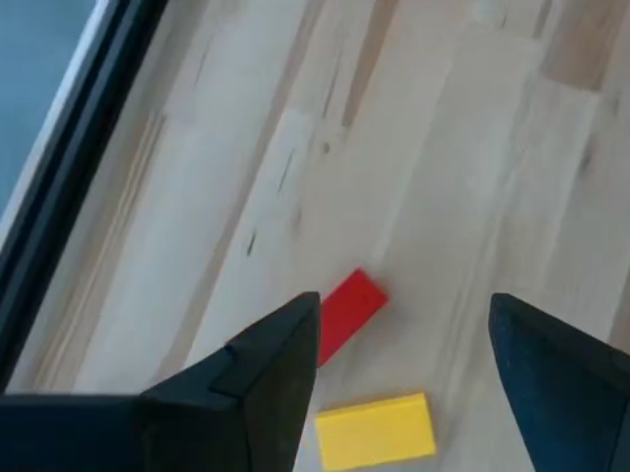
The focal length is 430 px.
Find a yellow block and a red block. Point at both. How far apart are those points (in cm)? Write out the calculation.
Yellow block: at (375, 433), depth ≈ 22.4 cm
Red block: at (358, 297), depth ≈ 23.2 cm
Difference in the image plane ≈ 7.1 cm
Depth difference = 23.2 - 22.4 = 0.8 cm
Distance = √(difference in the image plane² + depth difference²) = √(7.1² + 0.8²) = 7.1 cm
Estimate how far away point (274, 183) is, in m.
0.255
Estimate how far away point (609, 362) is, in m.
0.070
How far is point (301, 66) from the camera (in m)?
0.263
